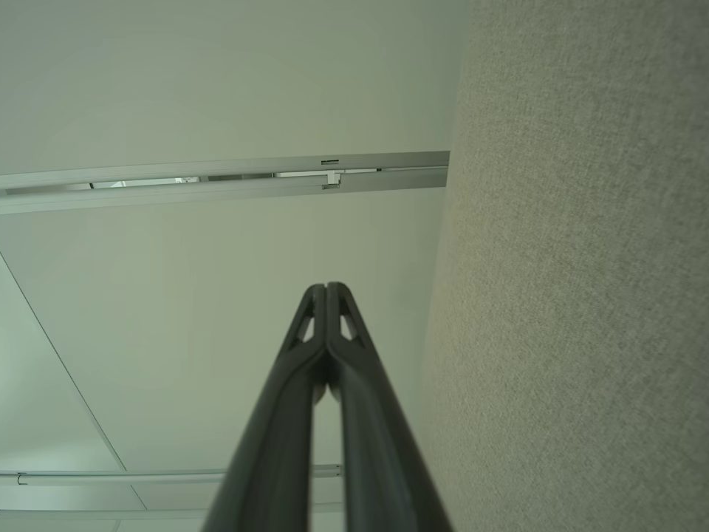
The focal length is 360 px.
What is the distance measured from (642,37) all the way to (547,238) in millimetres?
92

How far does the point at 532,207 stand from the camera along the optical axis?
21.0 centimetres

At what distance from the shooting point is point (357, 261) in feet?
2.64

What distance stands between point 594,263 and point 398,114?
0.57m

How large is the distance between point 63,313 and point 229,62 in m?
0.69

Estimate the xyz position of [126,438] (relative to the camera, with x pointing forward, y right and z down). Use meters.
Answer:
(1.010, -0.674, 0.515)

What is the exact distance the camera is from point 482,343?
0.904ft

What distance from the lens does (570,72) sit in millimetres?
176

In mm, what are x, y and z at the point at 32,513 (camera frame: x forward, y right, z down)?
(1122, -1122, 874)

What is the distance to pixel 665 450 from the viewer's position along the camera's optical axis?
0.14 metres

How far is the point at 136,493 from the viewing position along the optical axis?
3.729 feet

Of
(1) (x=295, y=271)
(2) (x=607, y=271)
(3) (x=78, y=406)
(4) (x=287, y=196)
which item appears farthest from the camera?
(3) (x=78, y=406)

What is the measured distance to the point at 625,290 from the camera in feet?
0.51

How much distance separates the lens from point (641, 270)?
0.487 feet

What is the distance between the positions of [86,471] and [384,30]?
1.46 m

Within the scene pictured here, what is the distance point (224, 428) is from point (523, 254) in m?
1.06

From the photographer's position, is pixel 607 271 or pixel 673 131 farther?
pixel 607 271

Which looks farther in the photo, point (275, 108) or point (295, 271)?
point (295, 271)

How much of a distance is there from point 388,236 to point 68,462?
1.21m

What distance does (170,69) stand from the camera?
57.3 cm

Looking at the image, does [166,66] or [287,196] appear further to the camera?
[287,196]

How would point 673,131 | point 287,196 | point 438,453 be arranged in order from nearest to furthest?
point 673,131
point 438,453
point 287,196

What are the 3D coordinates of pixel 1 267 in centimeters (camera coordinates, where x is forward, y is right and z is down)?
(70.0, -76.4, 0.4)
